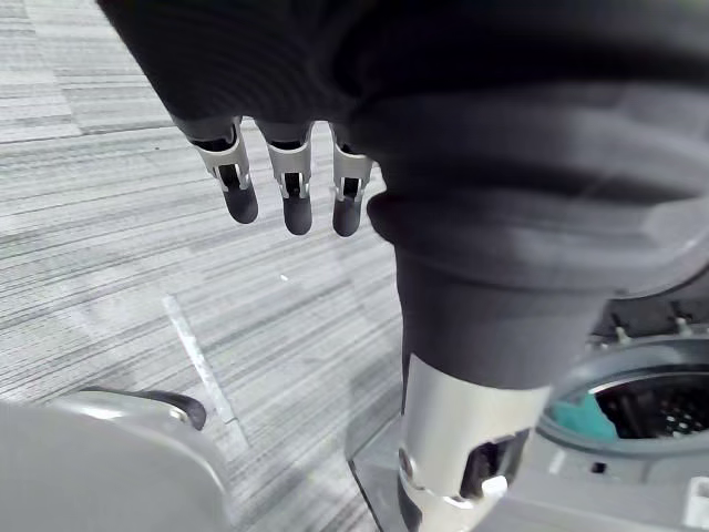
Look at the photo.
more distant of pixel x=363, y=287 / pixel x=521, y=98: Pixel x=363, y=287
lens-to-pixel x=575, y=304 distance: 63 mm
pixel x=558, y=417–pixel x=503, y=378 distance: 548 mm
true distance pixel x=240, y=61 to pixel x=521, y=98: 53 mm
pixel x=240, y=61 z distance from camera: 66 mm
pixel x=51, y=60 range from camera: 565 mm
